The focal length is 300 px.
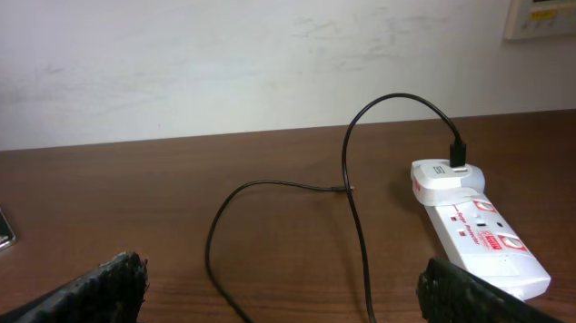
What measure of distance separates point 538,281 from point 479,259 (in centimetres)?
4.2

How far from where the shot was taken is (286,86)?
590 millimetres

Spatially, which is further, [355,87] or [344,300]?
[355,87]

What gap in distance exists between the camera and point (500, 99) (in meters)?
0.569

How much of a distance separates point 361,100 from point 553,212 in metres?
0.350

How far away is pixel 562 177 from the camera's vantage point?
0.394 meters

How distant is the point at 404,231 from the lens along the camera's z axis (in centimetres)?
34.0

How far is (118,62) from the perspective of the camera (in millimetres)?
592

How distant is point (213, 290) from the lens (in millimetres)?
297

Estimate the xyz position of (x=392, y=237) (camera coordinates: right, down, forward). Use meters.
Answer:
(0.118, 0.086, 0.335)

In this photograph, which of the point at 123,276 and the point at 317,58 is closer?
the point at 123,276

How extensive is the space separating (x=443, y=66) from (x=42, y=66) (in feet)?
2.654

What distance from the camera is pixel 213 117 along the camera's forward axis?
0.634 m

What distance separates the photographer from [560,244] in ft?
0.984

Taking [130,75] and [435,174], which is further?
[130,75]

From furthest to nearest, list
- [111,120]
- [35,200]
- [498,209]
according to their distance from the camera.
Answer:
[111,120]
[35,200]
[498,209]

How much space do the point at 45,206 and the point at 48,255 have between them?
0.477 feet

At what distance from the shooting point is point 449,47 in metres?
0.531

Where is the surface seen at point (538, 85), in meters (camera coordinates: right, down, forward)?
(0.469, -0.142, 0.551)

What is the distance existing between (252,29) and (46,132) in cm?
55.3

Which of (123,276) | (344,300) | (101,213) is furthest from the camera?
(101,213)

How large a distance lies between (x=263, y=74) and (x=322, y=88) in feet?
0.393

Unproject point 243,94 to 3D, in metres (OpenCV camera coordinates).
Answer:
(-0.092, -0.137, 0.605)
